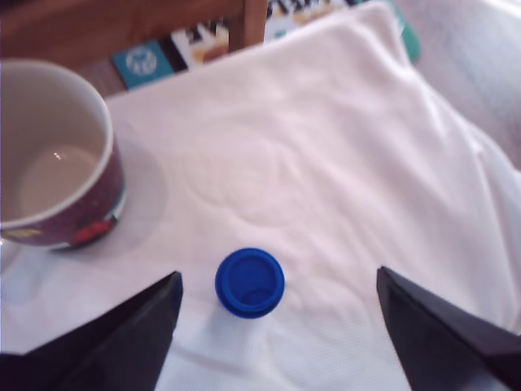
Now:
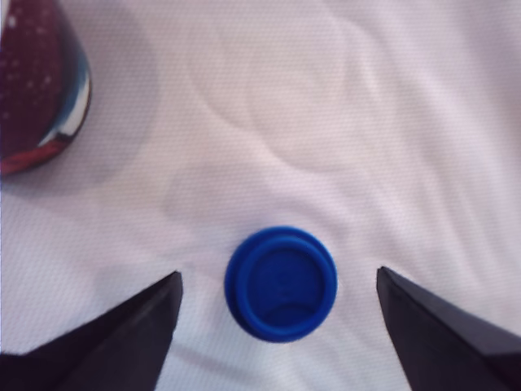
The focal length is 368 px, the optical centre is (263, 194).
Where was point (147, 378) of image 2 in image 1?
on the gripper
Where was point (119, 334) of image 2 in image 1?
on the gripper
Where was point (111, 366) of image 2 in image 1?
on the gripper
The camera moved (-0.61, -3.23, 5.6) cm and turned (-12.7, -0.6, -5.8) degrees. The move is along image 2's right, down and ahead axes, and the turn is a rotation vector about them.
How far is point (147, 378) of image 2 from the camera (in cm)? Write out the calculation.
In image 1: it moves with the camera, so can't triangulate
Depth ≈ 10.5 cm
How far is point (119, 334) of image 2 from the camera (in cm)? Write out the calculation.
In image 1: it moves with the camera, so can't triangulate
Depth ≈ 9.0 cm
